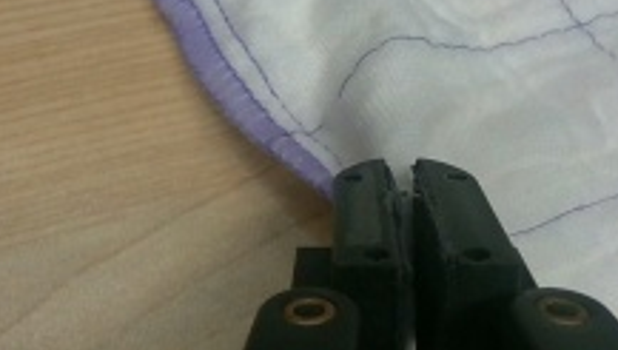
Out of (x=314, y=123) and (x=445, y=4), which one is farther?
(x=445, y=4)

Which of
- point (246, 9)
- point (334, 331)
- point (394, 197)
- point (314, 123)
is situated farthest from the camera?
point (246, 9)

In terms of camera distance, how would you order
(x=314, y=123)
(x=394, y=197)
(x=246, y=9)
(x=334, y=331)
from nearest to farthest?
1. (x=334, y=331)
2. (x=394, y=197)
3. (x=314, y=123)
4. (x=246, y=9)

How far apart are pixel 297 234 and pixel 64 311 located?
0.144 feet

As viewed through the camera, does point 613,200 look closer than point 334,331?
No

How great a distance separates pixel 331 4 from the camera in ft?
0.471

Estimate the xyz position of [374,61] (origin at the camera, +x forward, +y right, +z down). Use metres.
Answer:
(0.134, 0.014, -0.025)

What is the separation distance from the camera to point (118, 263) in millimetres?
115

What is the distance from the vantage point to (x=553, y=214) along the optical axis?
12.2cm

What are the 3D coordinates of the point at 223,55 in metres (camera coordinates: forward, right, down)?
(0.138, -0.019, -0.026)

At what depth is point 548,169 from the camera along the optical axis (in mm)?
127

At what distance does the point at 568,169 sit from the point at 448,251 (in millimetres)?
63

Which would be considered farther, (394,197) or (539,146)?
(539,146)

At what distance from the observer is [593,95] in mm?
137

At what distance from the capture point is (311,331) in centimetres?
6.8

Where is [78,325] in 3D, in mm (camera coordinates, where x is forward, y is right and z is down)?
(109, -40, 27)

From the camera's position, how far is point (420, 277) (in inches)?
3.53

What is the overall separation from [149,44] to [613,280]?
109 millimetres

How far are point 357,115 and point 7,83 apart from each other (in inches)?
2.96

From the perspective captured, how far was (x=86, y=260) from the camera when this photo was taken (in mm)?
115

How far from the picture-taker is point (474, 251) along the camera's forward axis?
0.078m

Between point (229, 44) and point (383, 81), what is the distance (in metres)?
0.038
